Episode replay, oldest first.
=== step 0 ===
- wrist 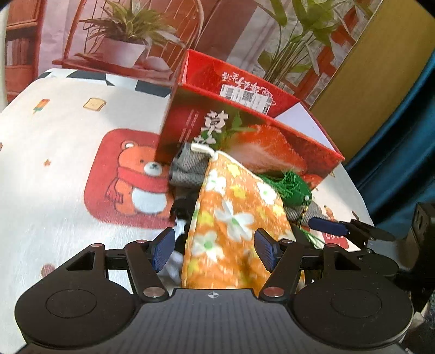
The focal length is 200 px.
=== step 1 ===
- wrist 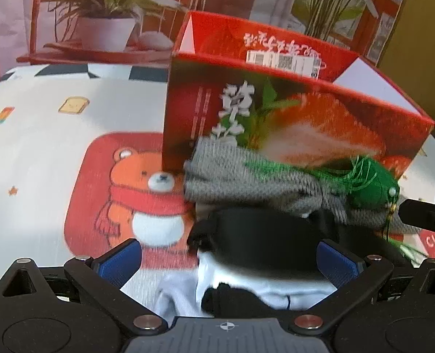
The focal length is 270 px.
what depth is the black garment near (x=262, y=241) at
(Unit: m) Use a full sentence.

The image puts the black garment near (x=262, y=241) at a depth of 0.207 m.

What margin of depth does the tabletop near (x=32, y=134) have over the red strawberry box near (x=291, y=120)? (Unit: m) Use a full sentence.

The tabletop near (x=32, y=134) is more remote from the camera than the red strawberry box near (x=291, y=120) by 0.043 m.

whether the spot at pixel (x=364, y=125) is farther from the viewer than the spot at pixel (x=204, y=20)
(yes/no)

no

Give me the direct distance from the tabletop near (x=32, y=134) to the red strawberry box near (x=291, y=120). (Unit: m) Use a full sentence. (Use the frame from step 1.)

The vector from the tabletop near (x=32, y=134) to the red strawberry box near (x=291, y=120) has a length of 0.299 m.

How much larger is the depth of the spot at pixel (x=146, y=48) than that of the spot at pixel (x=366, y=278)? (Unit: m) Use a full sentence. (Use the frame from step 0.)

Behind the spot at pixel (x=366, y=278), at a greater camera distance, sits the spot at pixel (x=146, y=48), by 0.421 m.

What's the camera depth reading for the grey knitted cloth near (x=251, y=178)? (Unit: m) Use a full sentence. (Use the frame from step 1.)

The distance between the lens and the grey knitted cloth near (x=251, y=178) is 0.234 m.

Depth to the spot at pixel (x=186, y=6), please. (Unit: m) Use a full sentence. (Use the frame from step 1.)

The camera is separated from the spot at pixel (x=186, y=6) by 0.501 m.

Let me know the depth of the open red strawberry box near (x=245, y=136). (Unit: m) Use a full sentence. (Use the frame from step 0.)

Relative to the camera, the open red strawberry box near (x=245, y=136) sits at a depth of 0.260 m.

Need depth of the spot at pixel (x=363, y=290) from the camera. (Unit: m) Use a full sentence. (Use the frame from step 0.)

Along the camera's viewing axis, the spot at pixel (x=363, y=290) is 0.049 m out.

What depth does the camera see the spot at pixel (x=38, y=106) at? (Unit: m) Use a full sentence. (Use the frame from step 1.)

From the lens, the spot at pixel (x=38, y=106) is about 0.320 m away.

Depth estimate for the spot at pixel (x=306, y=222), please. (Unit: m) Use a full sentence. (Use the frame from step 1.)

The camera is separated from the spot at pixel (x=306, y=222) by 0.237 m.

